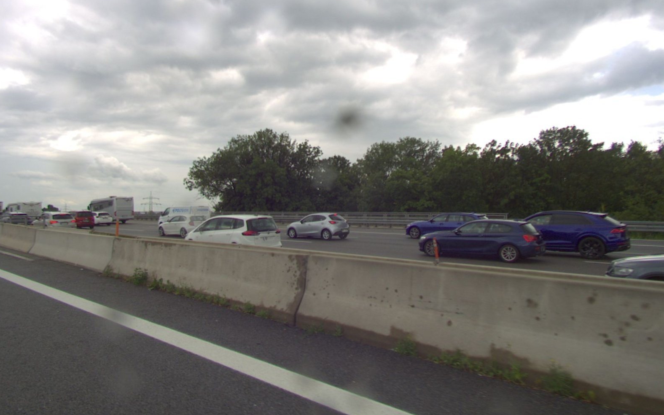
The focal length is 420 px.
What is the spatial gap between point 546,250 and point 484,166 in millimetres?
67607

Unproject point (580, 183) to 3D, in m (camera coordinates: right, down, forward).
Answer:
(43.62, -4.18, 77.43)

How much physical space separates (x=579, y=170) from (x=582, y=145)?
435 centimetres

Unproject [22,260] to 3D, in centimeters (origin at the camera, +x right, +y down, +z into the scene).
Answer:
(-863, 145, 1115)

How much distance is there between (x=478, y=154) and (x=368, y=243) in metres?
58.7

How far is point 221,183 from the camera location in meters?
77.7

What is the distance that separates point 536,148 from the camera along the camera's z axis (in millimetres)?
75475

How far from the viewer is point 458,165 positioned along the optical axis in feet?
227

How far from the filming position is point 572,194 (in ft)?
248

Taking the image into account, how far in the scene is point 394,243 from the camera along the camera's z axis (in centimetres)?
2146

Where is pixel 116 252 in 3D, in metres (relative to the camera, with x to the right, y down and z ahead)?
(-4.73, 0.97, 8.96)

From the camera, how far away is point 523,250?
46.5 feet

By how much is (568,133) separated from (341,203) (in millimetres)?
41152

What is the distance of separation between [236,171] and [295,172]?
11457 millimetres

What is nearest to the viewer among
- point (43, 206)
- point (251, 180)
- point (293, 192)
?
point (43, 206)

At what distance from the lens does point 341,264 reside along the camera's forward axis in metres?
9.93

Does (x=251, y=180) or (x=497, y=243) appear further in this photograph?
(x=251, y=180)

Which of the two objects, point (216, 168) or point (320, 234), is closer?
point (320, 234)

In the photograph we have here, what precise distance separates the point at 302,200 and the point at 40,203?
40.9 m

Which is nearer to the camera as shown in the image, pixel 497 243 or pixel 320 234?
pixel 497 243

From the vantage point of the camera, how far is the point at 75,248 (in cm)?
1059

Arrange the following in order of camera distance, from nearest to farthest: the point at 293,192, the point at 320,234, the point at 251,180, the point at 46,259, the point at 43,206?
the point at 46,259 < the point at 320,234 < the point at 43,206 < the point at 251,180 < the point at 293,192

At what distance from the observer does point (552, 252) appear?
13884mm
